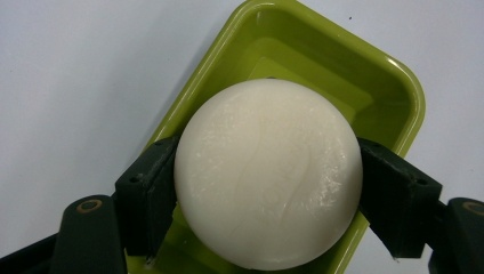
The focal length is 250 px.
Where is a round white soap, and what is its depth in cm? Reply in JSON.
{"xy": [269, 171], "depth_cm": 7.6}
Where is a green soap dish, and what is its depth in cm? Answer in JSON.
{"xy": [277, 41], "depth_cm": 12.6}
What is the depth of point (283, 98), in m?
0.079
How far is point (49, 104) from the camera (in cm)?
13.6
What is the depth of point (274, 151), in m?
0.076
